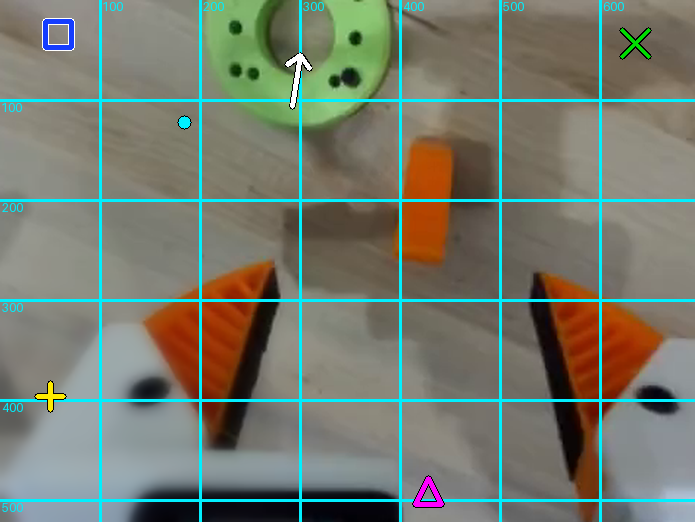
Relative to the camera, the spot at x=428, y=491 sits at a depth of 34.5 cm.
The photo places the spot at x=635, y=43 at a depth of 25.4 cm.
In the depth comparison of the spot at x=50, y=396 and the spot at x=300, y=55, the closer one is the spot at x=300, y=55.
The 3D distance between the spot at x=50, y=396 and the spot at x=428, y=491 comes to 24.9 cm.
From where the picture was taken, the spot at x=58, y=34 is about 28.9 cm away.
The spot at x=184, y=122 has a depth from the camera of 29.4 cm.
